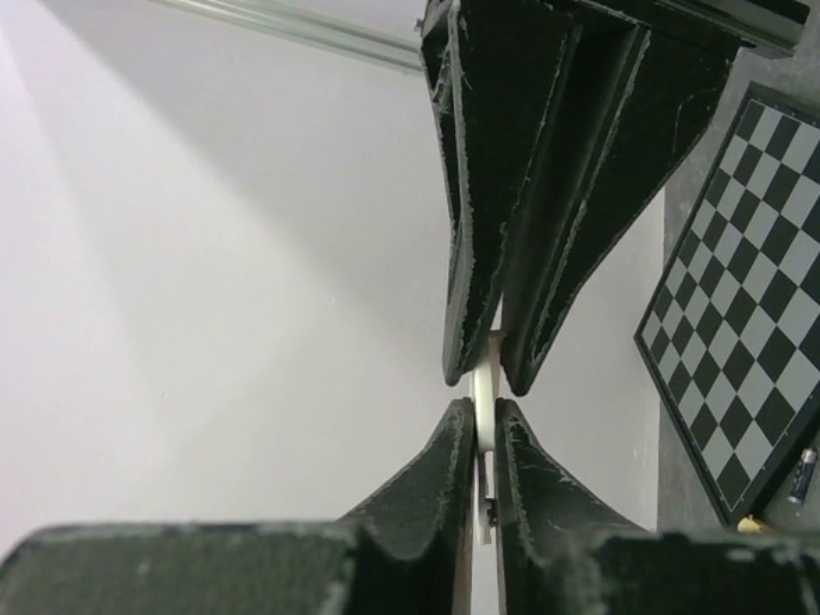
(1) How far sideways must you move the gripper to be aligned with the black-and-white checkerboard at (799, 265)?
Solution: That's 246 millimeters to the right.
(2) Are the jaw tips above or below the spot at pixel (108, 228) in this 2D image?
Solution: In the 2D image, the jaw tips are below the spot at pixel (108, 228).
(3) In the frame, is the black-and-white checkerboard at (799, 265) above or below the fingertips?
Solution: In the frame, the black-and-white checkerboard at (799, 265) is above the fingertips.
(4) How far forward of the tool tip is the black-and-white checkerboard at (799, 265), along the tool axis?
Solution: Estimated 262 millimeters.
